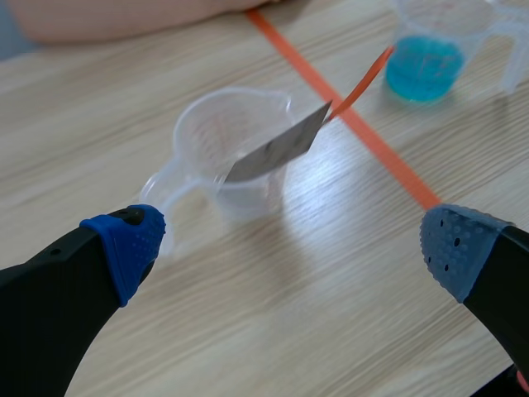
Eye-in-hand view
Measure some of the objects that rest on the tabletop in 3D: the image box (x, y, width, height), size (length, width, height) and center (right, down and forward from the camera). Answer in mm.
1. clear plastic measuring cup: [141, 88, 152, 168], [130, 90, 88], [-31, -16, 278] mm

